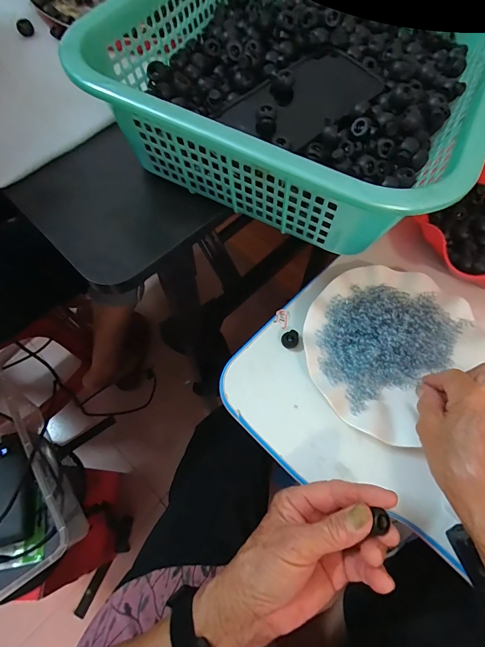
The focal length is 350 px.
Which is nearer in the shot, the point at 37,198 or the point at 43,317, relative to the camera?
the point at 37,198

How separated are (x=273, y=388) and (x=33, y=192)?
0.948ft

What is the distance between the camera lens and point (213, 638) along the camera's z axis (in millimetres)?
248

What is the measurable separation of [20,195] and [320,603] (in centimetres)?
42.0

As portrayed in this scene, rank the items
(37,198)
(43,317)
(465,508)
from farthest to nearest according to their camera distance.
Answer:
(43,317)
(37,198)
(465,508)

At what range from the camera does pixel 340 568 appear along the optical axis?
26.6 cm

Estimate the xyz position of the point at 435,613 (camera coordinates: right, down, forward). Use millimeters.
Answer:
(215, 323, 386)

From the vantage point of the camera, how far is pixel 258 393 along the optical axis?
349 millimetres

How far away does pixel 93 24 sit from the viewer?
256 millimetres

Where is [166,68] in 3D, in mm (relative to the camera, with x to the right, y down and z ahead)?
(-67, -226, 307)

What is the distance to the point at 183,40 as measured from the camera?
1.102 feet

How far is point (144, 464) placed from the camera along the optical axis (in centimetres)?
93.5

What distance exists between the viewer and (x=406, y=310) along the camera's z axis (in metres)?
0.361

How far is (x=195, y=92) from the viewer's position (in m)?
0.322

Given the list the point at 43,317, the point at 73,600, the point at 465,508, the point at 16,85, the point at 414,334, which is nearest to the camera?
the point at 465,508

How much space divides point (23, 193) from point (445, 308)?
0.429m

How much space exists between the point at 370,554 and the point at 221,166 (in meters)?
0.299

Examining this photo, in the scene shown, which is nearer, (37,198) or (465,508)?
(465,508)

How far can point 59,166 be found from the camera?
12.99 inches

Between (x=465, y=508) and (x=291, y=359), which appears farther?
(x=291, y=359)

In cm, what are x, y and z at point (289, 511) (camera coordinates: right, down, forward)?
(3.8, 14.9, 27.4)

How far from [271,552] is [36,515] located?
49.8cm

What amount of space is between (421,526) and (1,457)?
63.8cm
